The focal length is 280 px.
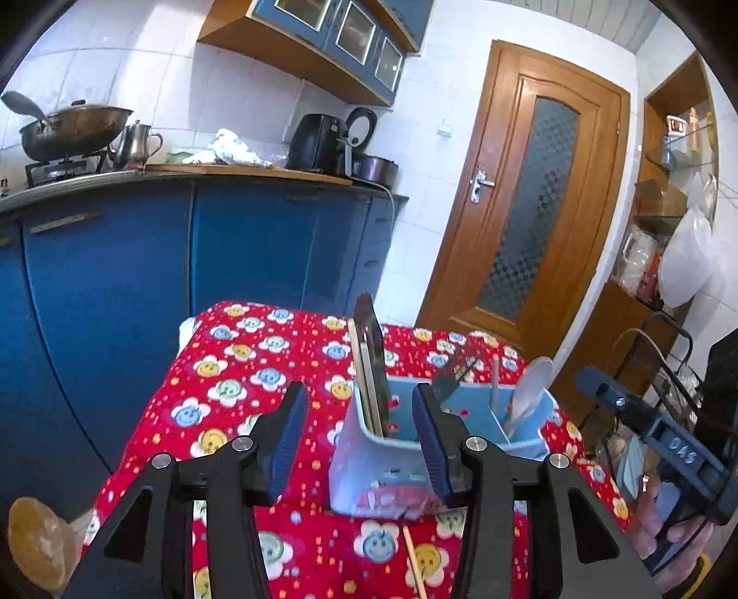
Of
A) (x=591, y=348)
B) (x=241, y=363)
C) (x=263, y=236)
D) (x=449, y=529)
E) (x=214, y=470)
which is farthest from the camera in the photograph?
(x=591, y=348)

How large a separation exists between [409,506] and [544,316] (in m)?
1.522

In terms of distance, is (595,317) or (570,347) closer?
(595,317)

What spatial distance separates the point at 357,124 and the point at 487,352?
54.51 inches

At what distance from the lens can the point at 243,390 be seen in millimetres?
286

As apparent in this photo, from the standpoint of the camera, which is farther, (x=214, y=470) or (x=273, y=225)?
(x=273, y=225)

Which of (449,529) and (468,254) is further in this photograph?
(468,254)

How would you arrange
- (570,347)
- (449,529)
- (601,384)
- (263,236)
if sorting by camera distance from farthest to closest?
(570,347) → (263,236) → (449,529) → (601,384)

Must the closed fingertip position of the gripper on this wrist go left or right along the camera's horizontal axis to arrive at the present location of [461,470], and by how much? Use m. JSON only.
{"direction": "right", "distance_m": 0.028}

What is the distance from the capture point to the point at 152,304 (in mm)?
496

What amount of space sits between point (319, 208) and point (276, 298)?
335 mm

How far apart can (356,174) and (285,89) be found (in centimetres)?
58.9

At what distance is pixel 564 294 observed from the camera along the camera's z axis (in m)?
1.262

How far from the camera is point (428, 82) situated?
3.919 ft

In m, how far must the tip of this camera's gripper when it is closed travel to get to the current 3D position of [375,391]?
0.056

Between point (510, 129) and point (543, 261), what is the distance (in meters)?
0.731

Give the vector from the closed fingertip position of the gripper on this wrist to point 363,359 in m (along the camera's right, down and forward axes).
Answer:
(0.001, -0.007, 0.048)

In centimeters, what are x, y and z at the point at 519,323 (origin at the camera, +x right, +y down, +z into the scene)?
(88.0, 4.2, 143.0)

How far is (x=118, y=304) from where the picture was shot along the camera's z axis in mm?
414

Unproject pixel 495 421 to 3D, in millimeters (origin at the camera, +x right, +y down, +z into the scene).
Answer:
(113, 90, 212)

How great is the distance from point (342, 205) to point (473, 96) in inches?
41.11

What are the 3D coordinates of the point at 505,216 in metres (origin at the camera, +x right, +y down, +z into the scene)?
(0.742, -0.517, 1.284)

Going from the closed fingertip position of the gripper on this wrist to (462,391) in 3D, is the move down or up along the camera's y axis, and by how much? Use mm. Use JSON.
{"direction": "down", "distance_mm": 27}

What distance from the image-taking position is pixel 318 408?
0.296m

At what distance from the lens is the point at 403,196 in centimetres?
147.1

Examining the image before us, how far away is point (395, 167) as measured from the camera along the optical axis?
4.431 feet

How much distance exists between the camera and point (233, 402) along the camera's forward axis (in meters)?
0.267
